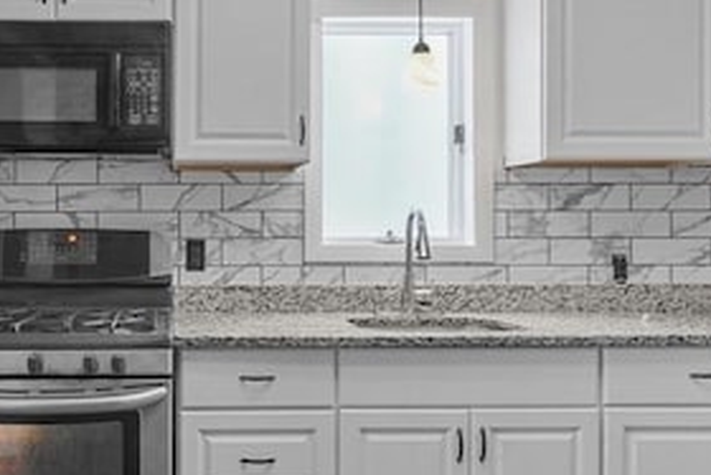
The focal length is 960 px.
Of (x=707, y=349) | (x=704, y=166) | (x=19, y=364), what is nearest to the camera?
(x=19, y=364)

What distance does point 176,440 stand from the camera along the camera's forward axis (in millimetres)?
2710

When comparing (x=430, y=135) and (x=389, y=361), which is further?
(x=430, y=135)

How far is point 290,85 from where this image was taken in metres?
3.09

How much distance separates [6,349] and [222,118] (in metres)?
1.02

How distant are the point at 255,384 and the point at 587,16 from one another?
1610 mm

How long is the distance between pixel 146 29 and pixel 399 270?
1.26 meters

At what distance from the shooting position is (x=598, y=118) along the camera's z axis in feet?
10.7

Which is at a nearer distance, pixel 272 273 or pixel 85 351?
pixel 85 351

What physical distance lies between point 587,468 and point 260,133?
1.39 m

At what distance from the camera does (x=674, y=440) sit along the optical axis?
2.98 m

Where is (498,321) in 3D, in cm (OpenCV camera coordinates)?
(46, 28, 334)

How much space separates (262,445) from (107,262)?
0.91 metres

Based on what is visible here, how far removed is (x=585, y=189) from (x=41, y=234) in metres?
1.95

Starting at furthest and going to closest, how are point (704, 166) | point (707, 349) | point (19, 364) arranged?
1. point (704, 166)
2. point (707, 349)
3. point (19, 364)

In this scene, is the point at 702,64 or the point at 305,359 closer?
the point at 305,359

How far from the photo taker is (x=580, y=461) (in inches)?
115

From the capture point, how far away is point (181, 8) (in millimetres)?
3003

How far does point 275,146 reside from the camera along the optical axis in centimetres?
308

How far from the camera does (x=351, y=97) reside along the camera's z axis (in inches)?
142

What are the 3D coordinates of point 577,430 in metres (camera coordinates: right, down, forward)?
(0.62, 0.56, 2.94)

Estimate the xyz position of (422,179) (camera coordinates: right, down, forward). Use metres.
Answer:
(0.24, -0.22, 3.65)

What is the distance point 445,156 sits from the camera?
145 inches
